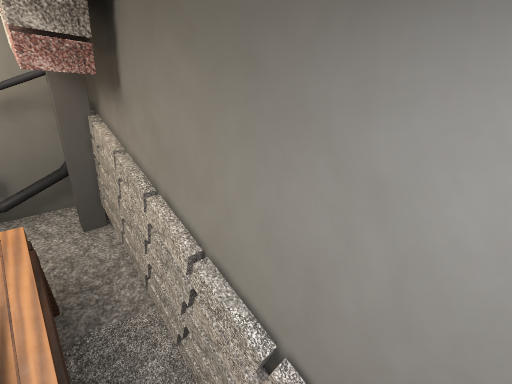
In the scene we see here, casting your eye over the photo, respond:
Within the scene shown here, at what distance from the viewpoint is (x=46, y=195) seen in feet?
7.421

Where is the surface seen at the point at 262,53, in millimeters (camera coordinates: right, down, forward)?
(16, -332, 563)

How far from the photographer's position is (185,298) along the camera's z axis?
3.730 ft

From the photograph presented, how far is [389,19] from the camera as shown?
37.1 centimetres

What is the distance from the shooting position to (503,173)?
1.050ft

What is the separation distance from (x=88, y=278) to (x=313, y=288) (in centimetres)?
207.8

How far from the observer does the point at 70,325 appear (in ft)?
5.440

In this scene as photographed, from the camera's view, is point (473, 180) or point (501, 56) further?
point (473, 180)

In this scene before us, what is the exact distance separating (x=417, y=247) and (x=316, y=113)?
1.048 ft

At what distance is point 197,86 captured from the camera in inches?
31.02

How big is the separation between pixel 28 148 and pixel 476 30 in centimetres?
275.2

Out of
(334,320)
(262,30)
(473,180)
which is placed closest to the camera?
(473,180)

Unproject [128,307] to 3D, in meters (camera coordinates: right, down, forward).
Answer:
(-1.000, 0.906, 1.845)

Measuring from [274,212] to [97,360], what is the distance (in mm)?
1751

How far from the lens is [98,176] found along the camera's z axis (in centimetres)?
204.7

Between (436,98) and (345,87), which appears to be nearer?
(436,98)

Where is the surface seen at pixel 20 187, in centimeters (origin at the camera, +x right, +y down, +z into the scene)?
(-208.9, -4.0, 208.6)

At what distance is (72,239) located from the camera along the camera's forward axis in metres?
2.189

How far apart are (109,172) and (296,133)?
63.01 inches

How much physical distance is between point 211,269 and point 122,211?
1055 mm

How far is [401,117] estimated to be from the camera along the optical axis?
39.0 cm

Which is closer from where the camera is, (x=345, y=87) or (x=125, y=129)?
(x=345, y=87)

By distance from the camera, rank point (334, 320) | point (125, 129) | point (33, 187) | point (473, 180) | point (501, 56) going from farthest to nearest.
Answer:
point (33, 187) → point (125, 129) → point (334, 320) → point (473, 180) → point (501, 56)
